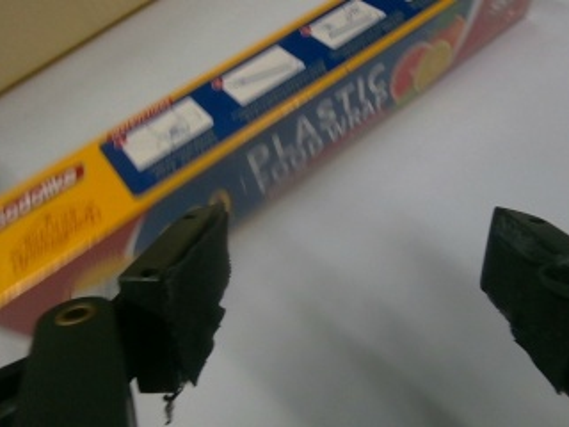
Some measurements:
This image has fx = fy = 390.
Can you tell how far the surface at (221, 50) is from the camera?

About 0.294 metres from the camera.

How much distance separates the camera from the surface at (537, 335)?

It's 0.074 metres away.

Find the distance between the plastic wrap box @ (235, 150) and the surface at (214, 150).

Roughly 0.009 metres.

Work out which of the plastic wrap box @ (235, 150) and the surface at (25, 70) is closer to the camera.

That's the plastic wrap box @ (235, 150).

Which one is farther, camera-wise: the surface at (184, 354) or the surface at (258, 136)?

That would be the surface at (258, 136).

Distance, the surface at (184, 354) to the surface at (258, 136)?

Around 0.112 metres, point to point.

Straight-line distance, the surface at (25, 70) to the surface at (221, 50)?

They're about 0.149 metres apart.

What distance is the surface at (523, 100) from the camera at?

Roughly 0.217 metres.

